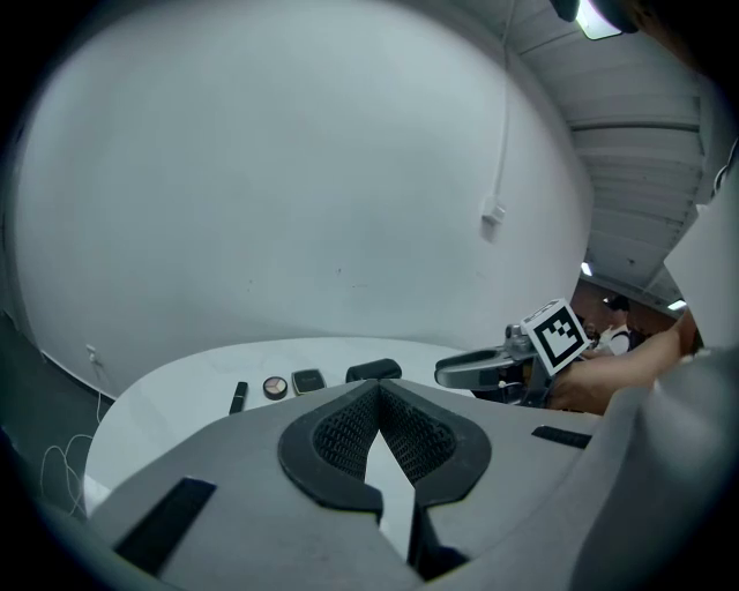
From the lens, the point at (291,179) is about 37 centimetres away.
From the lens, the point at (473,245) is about 62 centimetres away.
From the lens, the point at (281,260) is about 44 centimetres away.
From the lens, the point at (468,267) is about 64 centimetres away.
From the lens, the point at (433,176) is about 48 centimetres away.
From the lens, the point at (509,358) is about 17 centimetres away.
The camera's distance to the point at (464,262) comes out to 63 centimetres.
